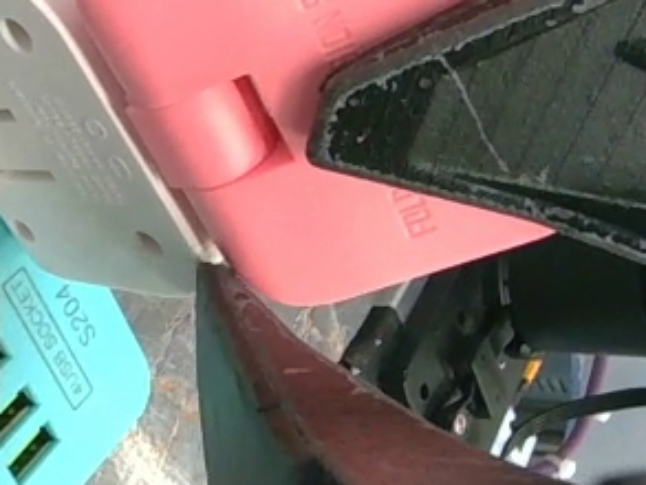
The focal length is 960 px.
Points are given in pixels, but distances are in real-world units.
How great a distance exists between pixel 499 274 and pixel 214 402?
29.0 cm

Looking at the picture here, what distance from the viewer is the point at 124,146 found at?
0.132 metres

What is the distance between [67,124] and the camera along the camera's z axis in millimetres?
136

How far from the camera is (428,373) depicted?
0.367 meters

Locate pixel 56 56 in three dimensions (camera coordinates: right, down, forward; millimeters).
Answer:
(-36, -25, 126)

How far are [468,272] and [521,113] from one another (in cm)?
28.3

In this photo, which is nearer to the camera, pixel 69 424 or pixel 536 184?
pixel 536 184

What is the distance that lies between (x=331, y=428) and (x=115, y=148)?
0.203ft

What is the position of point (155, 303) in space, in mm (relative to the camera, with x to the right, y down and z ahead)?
(-46, 17, 259)

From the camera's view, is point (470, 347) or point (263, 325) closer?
point (263, 325)

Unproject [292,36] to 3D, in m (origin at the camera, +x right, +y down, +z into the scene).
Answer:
(-0.004, -0.025, 0.115)

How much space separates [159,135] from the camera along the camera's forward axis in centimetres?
12.5

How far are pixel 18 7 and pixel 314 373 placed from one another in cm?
6.3

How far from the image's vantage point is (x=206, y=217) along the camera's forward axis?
0.440 ft

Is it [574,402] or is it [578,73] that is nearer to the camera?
[578,73]

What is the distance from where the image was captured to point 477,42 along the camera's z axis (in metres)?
0.110

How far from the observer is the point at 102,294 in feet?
0.654

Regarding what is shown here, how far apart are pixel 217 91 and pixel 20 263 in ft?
0.257

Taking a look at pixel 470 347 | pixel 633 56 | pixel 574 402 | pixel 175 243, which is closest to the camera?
pixel 633 56

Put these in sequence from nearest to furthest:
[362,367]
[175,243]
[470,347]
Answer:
[175,243]
[362,367]
[470,347]

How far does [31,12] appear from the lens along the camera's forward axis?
122 mm

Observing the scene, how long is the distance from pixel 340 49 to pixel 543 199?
30 mm

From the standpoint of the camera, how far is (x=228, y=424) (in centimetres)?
11.2
